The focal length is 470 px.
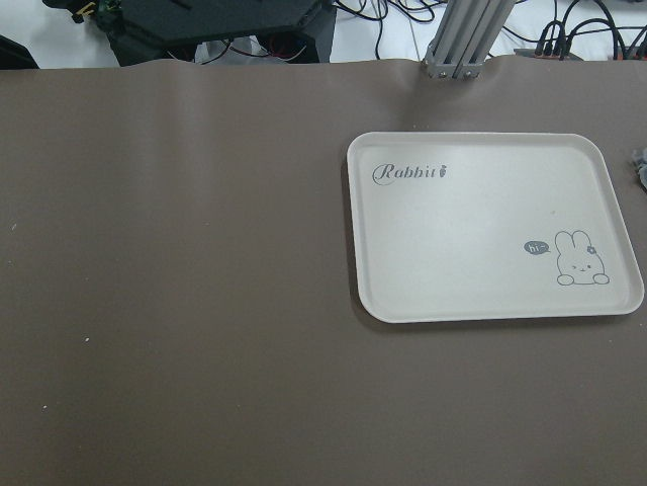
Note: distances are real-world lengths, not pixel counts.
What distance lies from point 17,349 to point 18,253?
3.77 inches

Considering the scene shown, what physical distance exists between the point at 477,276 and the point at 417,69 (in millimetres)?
277

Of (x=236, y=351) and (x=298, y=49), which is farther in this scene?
(x=298, y=49)

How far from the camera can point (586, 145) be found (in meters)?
0.568

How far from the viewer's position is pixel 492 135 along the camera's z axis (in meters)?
0.557

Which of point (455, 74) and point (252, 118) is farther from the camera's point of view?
point (455, 74)

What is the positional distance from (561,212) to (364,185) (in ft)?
0.744

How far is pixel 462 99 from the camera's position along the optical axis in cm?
58.4

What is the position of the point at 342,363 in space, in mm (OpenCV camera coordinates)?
(17, 113, 449)

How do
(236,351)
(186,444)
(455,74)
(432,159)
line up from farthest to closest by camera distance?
(455,74)
(432,159)
(236,351)
(186,444)

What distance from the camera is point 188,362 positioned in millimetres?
437

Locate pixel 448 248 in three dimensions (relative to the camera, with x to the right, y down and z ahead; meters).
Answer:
(0.133, 0.003, 0.503)

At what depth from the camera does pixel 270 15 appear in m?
0.578

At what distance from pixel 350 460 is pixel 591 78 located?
0.563 meters

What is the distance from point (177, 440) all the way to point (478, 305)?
1.032 ft

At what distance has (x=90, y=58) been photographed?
683 millimetres

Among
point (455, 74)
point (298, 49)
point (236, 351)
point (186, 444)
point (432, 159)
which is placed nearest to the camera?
point (186, 444)

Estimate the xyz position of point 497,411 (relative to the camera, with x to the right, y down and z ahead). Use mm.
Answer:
(165, 157, 445)

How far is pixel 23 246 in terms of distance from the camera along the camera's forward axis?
18.28 inches

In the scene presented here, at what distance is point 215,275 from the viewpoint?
0.471 metres

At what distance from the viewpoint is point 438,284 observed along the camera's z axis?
0.487 metres

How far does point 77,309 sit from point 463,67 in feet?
1.663

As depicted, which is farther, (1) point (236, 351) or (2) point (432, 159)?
(2) point (432, 159)
